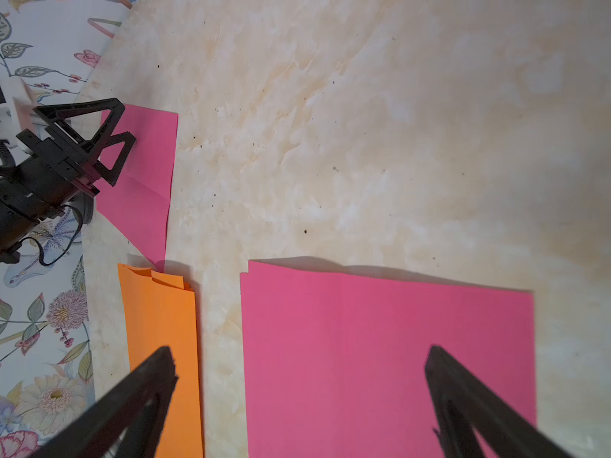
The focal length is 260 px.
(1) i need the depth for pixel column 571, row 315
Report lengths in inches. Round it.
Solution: 5 inches.
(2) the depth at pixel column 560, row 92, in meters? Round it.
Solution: 0.12 meters.
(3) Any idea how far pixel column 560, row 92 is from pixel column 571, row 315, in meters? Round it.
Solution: 0.10 meters.
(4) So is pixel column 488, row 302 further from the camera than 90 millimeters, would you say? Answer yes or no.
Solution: Yes.
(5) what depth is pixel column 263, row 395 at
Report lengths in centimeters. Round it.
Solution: 25 centimeters.
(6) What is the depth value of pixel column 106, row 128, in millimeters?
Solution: 288 millimeters.
